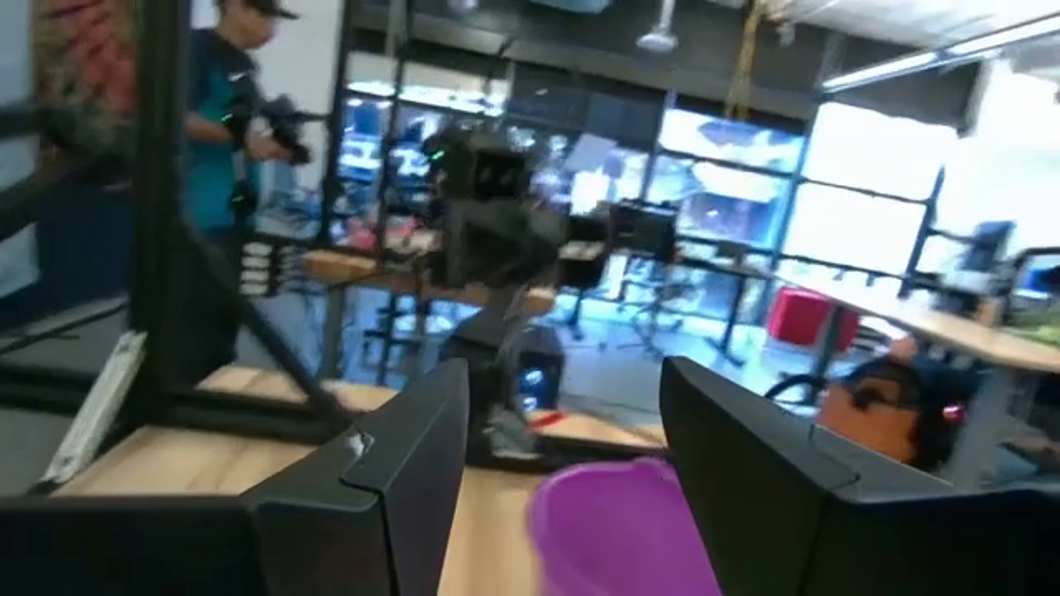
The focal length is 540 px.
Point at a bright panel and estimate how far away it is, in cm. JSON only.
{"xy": [903, 179], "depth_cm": 438.7}
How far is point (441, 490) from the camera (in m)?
0.083
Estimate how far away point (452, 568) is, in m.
0.467
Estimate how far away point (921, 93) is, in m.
4.286
